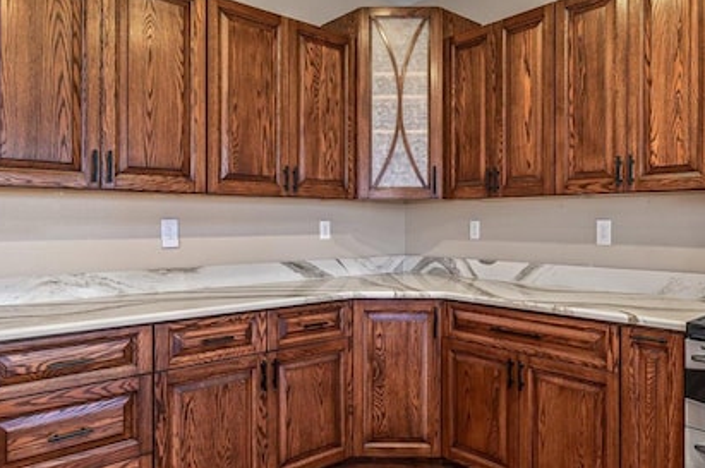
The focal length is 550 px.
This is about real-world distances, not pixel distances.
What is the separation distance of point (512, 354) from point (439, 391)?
0.49m

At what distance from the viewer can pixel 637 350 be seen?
186 cm

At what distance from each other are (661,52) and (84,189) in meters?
2.36

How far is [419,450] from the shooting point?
2.63 metres

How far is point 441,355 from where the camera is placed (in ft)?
8.57

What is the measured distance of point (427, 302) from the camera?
2.63 meters

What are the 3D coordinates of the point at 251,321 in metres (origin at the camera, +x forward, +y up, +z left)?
(2.35, -0.37, 0.42)

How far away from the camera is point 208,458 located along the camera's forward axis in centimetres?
224

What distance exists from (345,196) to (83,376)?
1.54 meters

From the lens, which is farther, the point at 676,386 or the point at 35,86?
the point at 35,86

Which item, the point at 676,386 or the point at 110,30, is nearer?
the point at 676,386

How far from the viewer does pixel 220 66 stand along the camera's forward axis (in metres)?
2.58

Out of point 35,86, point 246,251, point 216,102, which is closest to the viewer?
point 35,86

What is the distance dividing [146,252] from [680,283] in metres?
2.45

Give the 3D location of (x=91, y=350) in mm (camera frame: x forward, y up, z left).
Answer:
(1960, -399, 881)

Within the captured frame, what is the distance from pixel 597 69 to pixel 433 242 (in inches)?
61.1

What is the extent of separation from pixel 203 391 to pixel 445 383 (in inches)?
43.4

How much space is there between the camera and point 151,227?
274 cm

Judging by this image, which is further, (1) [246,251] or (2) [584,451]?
(1) [246,251]

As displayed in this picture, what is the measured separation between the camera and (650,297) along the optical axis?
90.4 inches

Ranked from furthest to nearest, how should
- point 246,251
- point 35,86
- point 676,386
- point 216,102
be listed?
point 246,251
point 216,102
point 35,86
point 676,386

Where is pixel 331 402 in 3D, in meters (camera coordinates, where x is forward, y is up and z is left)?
(2.61, -0.80, 0.09)

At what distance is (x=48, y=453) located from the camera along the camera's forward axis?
1.91m
